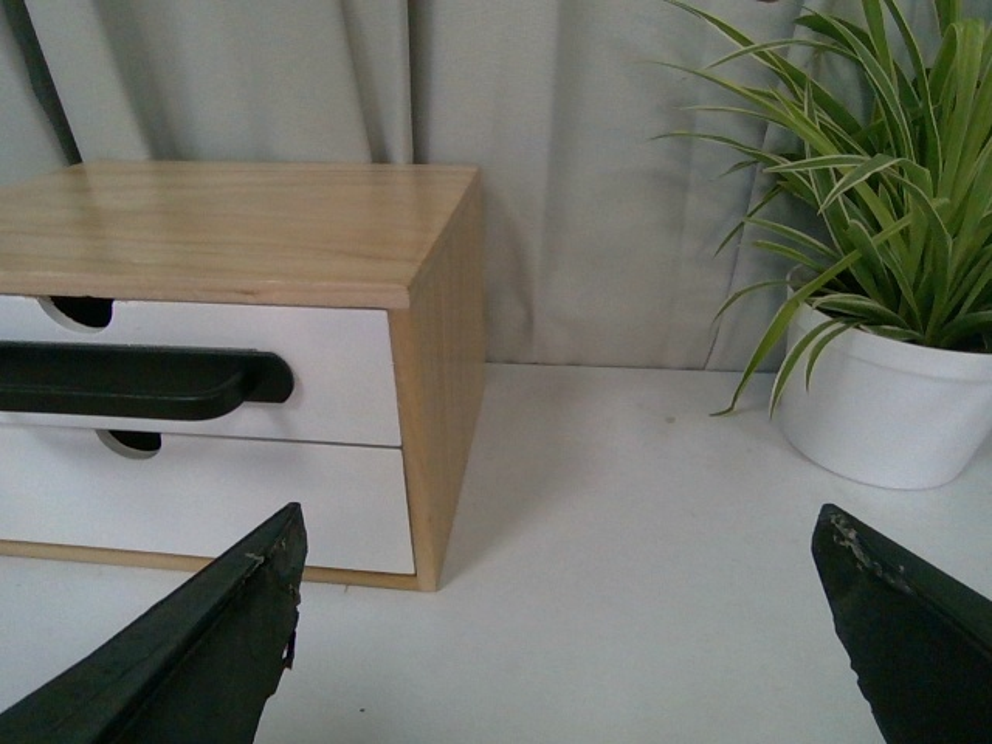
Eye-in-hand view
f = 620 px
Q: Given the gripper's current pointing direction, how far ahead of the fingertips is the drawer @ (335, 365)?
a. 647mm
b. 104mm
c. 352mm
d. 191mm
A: d.
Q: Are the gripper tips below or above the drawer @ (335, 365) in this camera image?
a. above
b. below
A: b.
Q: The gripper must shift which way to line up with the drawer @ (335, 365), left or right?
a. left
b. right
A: a.
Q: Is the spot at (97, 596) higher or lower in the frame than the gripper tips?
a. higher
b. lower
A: b.
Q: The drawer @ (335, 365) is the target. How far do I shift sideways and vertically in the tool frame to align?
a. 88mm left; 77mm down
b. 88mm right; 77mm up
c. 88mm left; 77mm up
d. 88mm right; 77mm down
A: a.
